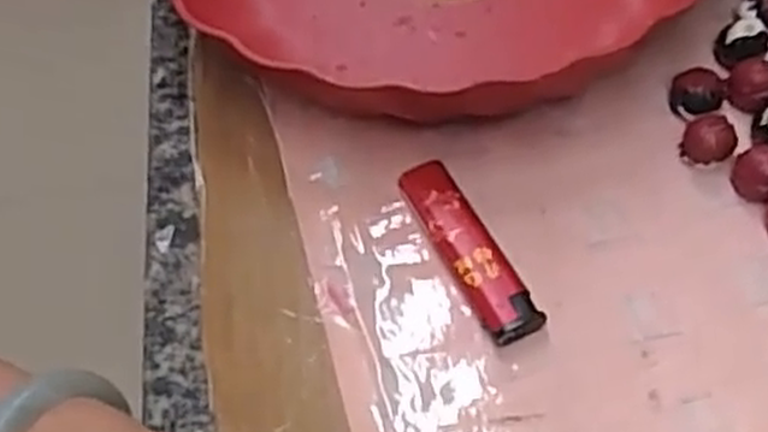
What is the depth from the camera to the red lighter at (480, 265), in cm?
33.3
